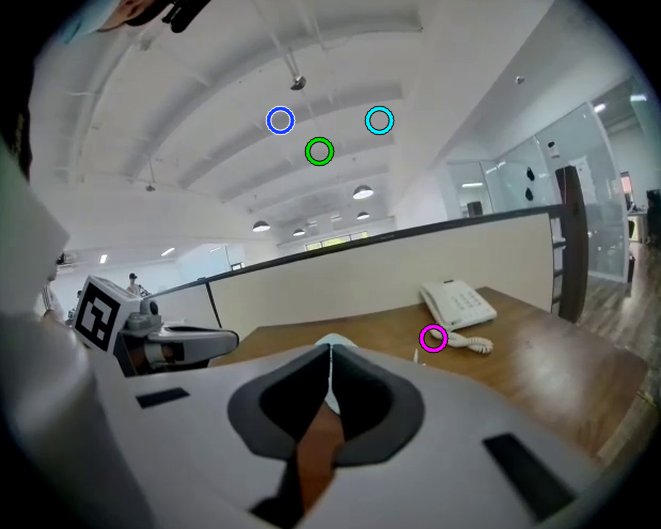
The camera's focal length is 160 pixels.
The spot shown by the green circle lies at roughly 3.50 meters from the camera.
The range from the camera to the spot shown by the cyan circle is 2.79 meters.
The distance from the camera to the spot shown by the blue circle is 2.44 meters.
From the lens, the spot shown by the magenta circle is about 0.34 meters away.
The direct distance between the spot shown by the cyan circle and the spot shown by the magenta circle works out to 4.28 meters.
